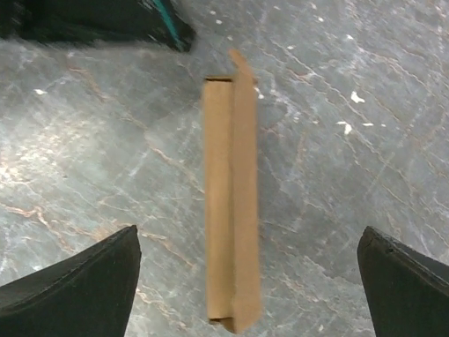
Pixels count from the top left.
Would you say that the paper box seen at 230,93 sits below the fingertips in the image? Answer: no
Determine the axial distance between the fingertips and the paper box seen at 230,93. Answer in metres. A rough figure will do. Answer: ~0.08 m
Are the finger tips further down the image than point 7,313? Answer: no
